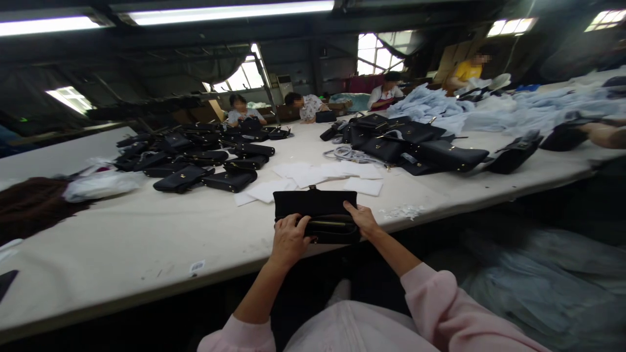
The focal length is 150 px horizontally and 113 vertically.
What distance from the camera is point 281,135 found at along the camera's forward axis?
4.492 ft

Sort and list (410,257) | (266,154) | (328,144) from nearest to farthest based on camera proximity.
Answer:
1. (410,257)
2. (266,154)
3. (328,144)

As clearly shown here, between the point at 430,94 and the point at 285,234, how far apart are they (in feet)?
5.49

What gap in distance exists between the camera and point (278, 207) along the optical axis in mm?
446

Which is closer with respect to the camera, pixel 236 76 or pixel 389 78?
pixel 389 78

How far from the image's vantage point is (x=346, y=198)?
424mm

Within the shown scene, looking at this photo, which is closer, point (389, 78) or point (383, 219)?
point (383, 219)

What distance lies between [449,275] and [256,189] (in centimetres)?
71.5

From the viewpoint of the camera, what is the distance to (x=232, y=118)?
1914mm

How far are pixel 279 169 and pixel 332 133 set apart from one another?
58.3 cm

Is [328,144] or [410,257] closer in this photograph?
[410,257]

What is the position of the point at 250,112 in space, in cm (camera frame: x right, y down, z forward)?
(-79.2, -102.8, 190.6)

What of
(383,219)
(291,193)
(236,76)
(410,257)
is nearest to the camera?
(410,257)

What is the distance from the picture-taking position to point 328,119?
67.12 inches

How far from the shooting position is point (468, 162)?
60.0 cm

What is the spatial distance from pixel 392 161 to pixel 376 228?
23.66 inches

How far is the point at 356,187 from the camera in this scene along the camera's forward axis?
0.67 metres

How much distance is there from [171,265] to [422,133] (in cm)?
128.5

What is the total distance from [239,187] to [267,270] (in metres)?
0.54

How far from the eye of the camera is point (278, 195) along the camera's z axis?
438mm

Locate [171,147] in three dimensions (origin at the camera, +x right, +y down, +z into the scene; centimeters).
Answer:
(-108.4, -27.4, 116.1)

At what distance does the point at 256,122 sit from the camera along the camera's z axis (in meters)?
1.71

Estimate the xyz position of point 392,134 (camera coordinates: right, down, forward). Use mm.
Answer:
(439, -296, 854)
